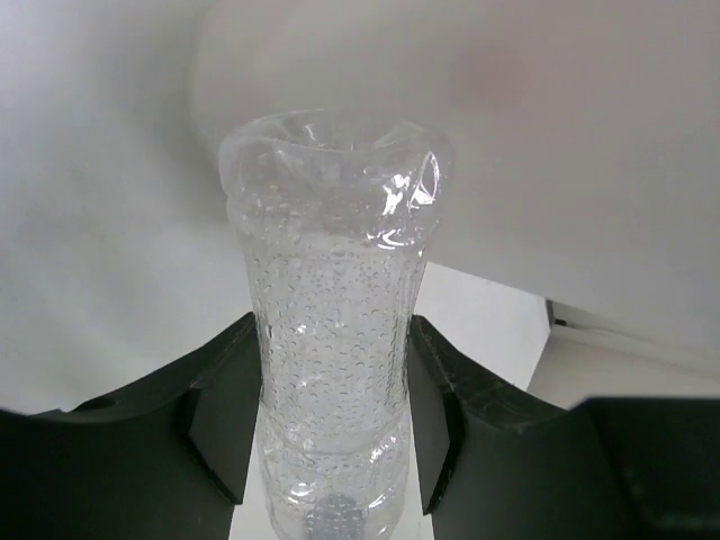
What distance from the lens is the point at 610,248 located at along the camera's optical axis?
0.128 meters

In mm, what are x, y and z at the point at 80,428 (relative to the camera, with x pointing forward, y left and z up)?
(48, 30, -17)

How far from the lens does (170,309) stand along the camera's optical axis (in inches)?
11.89

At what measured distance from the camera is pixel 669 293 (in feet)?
0.417

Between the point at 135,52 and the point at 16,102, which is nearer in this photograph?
the point at 16,102

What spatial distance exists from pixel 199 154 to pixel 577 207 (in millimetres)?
244

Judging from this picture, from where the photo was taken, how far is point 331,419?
0.138 meters

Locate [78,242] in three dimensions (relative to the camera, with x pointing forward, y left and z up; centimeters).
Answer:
(25.2, 15.8, 1.8)

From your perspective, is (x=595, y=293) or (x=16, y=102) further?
(x=16, y=102)

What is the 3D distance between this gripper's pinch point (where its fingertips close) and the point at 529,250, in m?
0.070

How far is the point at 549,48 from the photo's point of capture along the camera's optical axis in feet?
0.365

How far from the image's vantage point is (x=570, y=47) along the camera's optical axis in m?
0.108

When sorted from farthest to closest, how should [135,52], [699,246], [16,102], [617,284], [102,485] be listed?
1. [135,52]
2. [16,102]
3. [617,284]
4. [699,246]
5. [102,485]

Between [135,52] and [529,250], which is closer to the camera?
[529,250]

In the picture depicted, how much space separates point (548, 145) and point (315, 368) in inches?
3.62

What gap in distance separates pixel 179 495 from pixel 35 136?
23.5 centimetres

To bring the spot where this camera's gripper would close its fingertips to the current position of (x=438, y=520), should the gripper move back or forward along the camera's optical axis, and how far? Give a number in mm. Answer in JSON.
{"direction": "back", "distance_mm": 65}

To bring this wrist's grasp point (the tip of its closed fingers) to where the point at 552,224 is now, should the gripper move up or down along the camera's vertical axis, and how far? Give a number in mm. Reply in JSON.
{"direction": "up", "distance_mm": 32}

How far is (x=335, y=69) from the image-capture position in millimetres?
168

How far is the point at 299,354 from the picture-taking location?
0.432 ft

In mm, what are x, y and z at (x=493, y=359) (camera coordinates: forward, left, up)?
(770, -248, -149)

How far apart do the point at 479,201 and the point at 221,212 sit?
0.220m

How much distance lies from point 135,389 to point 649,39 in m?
0.132

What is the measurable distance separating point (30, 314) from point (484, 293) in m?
0.600

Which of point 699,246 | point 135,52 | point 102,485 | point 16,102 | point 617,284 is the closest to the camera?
point 102,485

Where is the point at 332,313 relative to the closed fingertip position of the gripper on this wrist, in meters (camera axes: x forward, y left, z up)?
(-0.023, 0.000, 0.006)

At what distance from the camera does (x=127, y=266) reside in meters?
0.276
